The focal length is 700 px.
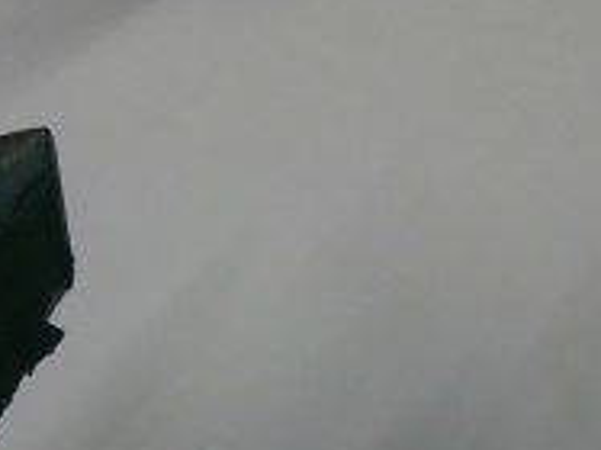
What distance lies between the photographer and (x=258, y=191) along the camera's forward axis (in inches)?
7.53

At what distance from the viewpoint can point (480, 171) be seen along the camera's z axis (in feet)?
0.595

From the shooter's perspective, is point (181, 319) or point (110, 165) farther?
point (110, 165)

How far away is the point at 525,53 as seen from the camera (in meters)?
0.211

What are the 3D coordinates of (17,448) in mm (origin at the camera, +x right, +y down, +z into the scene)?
(-59, 47, 152)

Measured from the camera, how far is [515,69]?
20.7 centimetres

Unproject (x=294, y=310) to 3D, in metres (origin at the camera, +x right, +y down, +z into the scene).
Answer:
(-0.001, 0.020, 0.163)

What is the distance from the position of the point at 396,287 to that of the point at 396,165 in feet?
0.134

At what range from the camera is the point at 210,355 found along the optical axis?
6.27 inches

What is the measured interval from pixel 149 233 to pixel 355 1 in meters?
0.117

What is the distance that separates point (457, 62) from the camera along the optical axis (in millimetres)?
214

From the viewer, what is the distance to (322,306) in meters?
0.162

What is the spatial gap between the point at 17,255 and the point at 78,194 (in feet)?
0.400

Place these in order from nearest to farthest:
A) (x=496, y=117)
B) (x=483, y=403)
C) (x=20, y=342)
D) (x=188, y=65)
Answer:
1. (x=20, y=342)
2. (x=483, y=403)
3. (x=496, y=117)
4. (x=188, y=65)

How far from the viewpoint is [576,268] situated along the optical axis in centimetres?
15.6

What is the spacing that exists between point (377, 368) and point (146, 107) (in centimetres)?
12.1

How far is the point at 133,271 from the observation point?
0.590 feet

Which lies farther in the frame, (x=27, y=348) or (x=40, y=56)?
(x=40, y=56)

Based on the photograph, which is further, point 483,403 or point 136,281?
point 136,281

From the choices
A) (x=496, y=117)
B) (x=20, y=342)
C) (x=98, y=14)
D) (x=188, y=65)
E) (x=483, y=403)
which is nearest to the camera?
(x=20, y=342)

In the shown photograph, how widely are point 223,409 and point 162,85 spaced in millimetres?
122

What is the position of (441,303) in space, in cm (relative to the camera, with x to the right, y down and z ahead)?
(3.2, 1.8, 15.7)

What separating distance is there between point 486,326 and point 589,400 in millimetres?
26
